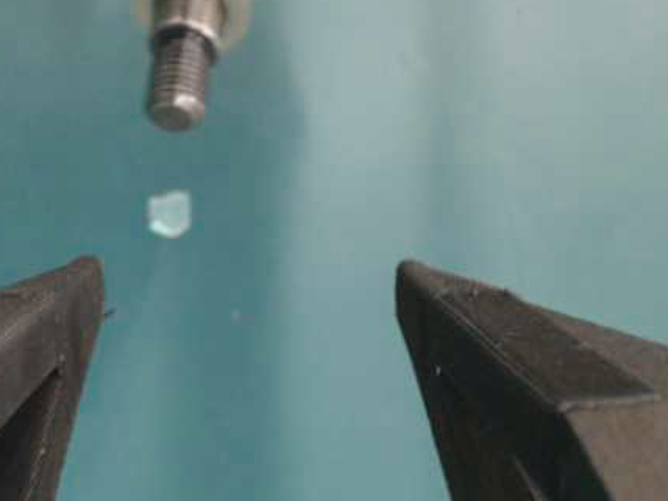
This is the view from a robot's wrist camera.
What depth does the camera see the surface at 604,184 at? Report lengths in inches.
9.8 in

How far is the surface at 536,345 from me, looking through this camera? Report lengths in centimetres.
10.1 cm

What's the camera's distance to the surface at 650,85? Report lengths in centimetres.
26.1 cm

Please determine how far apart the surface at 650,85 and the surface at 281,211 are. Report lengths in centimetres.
10.3 cm

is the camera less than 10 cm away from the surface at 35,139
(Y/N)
N

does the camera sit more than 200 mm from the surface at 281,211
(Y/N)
Y

